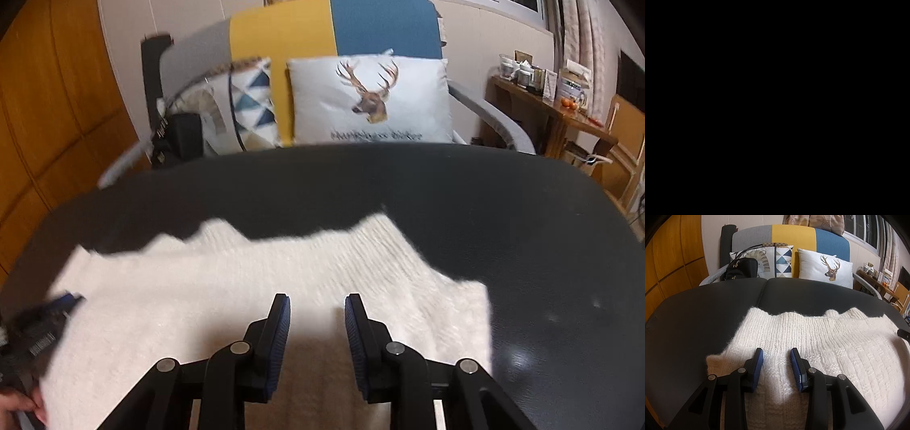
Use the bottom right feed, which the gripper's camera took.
Estimate the true distance between the white knitted sweater seen at (811, 340) and the triangle-pattern cushion seen at (784, 261).
Options: 27.0 inches | 19.2 inches | 37.9 inches | 53.2 inches
27.0 inches
the depth at the black handbag seen at (741, 269)?
Options: 22.8 inches | 12.6 inches | 41.4 inches | 75.2 inches
22.8 inches
The deer cushion seen at (827, 266) is it farther from camera than the dark table seen at (695, 317)?
Options: Yes | No
Yes
From this vantage point, how far off is the surface at (808, 378)?
Options: 2.7 inches | 1.5 inches | 5.0 inches
2.7 inches
Find the depth of the white knitted sweater seen at (811, 340).
Options: 35.7 inches | 4.9 inches | 18.4 inches | 9.5 inches
4.9 inches
What distance separates the triangle-pattern cushion seen at (784, 261) from the camera?
Options: 44.7 inches | 24.4 inches
24.4 inches
how far the dark table seen at (695, 317) from the black handbag seen at (741, 269)
Options: 92.0 inches | 55.4 inches | 20.1 inches | 33.4 inches
20.1 inches
